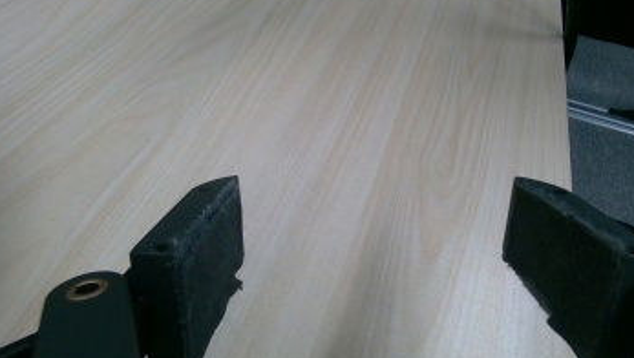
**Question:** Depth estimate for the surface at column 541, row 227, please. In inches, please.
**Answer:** Estimated at 3.3 inches.

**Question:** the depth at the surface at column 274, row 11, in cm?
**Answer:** Around 31.1 centimetres.

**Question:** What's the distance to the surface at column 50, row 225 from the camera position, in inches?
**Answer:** Depth: 7.4 inches.

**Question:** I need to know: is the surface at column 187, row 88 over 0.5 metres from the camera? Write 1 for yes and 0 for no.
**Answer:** 0

